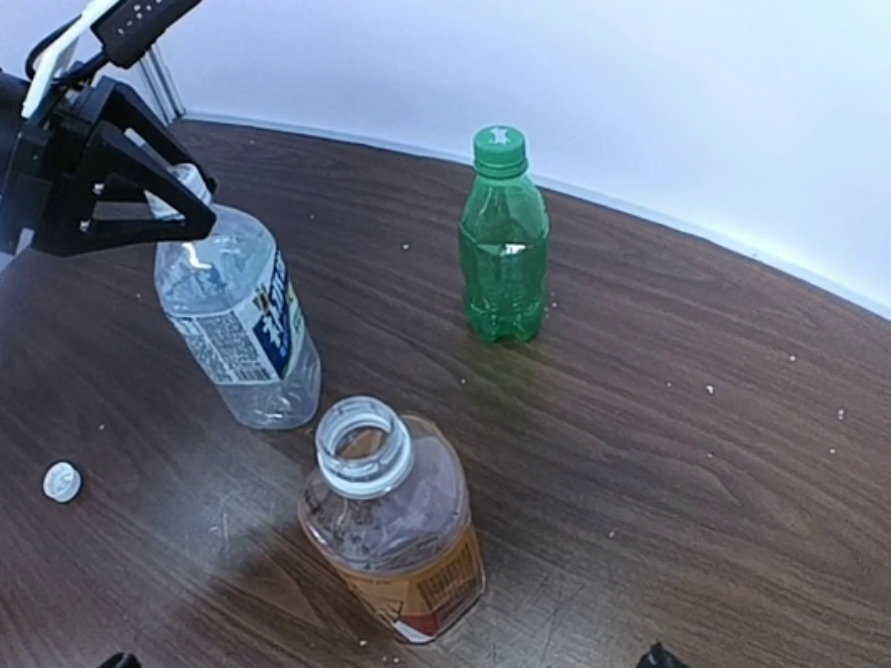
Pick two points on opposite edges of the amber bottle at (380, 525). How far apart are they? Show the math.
Physical span ≈ 6.0 cm
Edges: (332, 566), (459, 460)
Span in the image = √((459 − 332)² + (566 − 460)²) = 165 px
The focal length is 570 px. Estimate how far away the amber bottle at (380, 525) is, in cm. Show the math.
Distance from the camera = focal length × physical span ÷ span in the image = 570 × 6.0 ÷ 165 = 20.7 cm
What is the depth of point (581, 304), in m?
0.421
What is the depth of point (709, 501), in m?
0.316
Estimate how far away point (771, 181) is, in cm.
38.2
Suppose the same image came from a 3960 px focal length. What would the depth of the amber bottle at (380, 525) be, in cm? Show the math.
Distance from the camera = focal length × physical span ÷ span in the image = 3960 × 6.0 ÷ 165 = 144.0 cm
